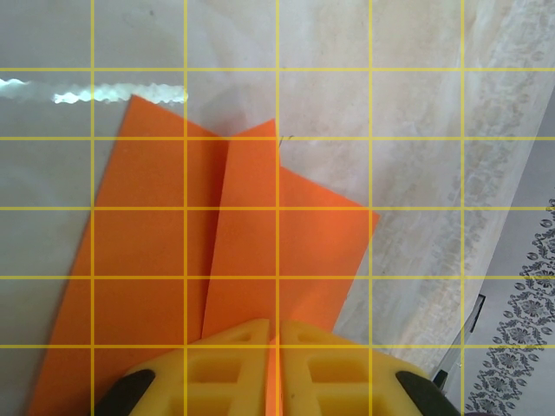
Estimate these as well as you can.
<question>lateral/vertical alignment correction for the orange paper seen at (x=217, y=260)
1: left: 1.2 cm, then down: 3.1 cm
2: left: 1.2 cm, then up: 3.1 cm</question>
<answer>2</answer>
